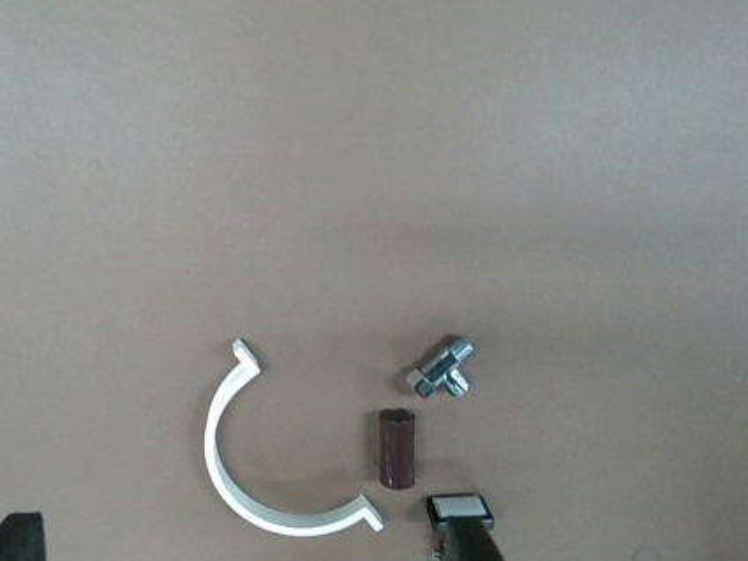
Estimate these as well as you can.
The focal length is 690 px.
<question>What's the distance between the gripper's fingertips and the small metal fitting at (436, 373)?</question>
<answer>My estimate: 41.1 cm.</answer>
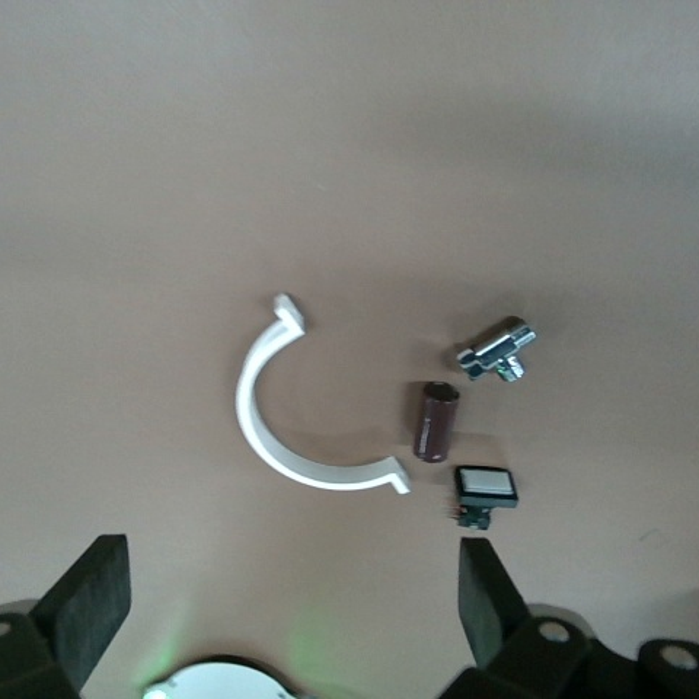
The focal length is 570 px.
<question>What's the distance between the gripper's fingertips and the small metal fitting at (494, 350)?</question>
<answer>My estimate: 29.7 cm.</answer>
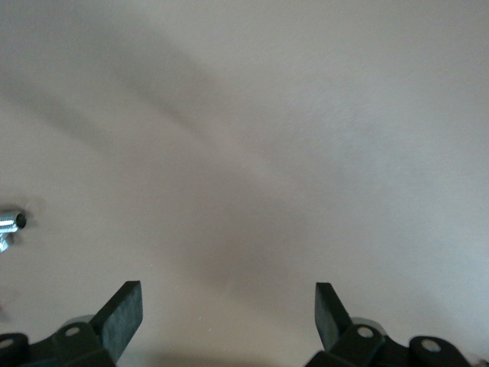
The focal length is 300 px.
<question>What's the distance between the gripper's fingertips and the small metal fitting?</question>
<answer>My estimate: 22.2 cm.</answer>
